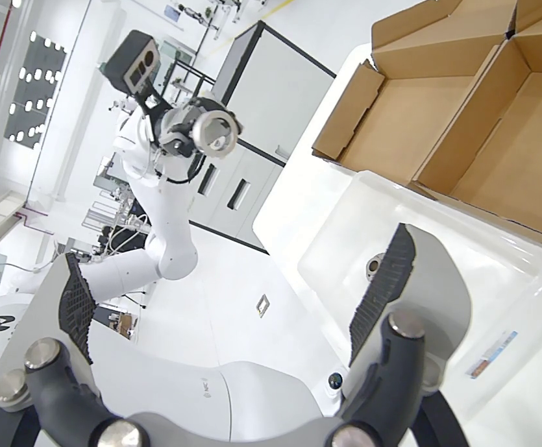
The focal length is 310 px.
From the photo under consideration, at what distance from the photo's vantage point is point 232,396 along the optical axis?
0.47 meters

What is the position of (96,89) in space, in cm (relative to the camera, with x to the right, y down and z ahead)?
(-301.9, -227.1, 506.4)

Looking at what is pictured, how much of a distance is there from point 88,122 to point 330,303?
6.02 metres

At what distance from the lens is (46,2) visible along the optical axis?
15.276ft

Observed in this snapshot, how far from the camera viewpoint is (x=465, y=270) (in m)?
0.41

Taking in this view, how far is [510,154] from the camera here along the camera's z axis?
41.9cm

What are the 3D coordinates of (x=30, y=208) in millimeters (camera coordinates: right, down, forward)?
(-4615, -278, 5423)

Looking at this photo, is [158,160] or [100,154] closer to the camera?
[158,160]

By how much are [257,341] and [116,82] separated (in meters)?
2.04

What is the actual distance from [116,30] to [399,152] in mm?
5905

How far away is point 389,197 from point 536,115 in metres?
0.21

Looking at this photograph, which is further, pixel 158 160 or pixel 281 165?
pixel 281 165

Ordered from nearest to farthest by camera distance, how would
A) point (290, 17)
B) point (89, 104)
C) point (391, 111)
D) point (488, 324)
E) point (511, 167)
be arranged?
point (488, 324), point (511, 167), point (391, 111), point (290, 17), point (89, 104)

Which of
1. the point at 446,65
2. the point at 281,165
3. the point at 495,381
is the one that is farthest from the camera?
the point at 281,165

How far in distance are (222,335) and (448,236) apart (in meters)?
2.47

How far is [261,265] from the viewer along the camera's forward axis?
2.40m

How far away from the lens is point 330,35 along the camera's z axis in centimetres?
282.9

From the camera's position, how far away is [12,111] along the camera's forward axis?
4.97 m

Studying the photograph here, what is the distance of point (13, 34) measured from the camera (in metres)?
4.60

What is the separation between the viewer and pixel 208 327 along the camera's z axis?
2.94m

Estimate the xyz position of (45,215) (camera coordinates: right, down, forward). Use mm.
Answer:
(-4376, -152, 5513)

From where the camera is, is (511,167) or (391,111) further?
(391,111)

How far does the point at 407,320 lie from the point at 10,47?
6943mm
